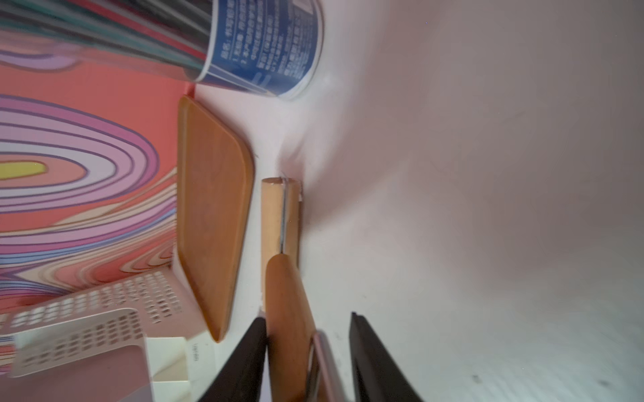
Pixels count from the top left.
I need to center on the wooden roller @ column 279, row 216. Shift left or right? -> That's left.
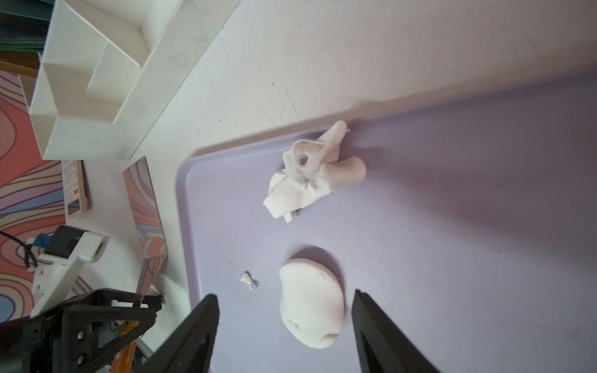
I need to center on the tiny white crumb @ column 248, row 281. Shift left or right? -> That's left.
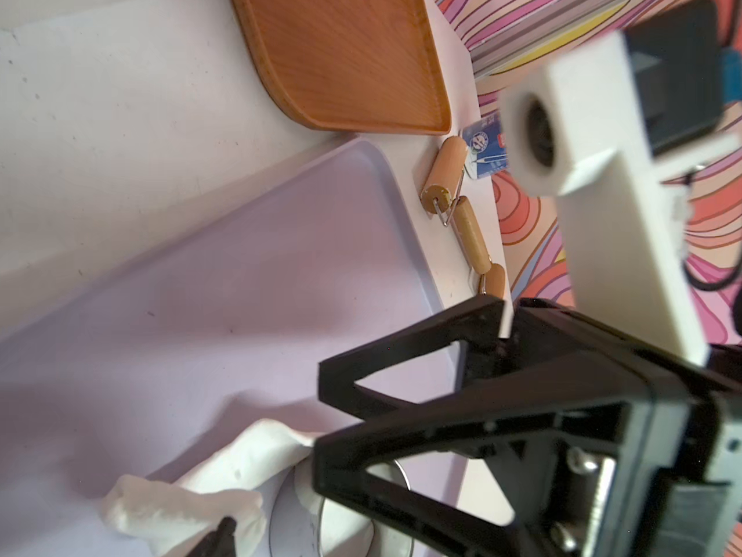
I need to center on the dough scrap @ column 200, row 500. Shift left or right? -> That's left.
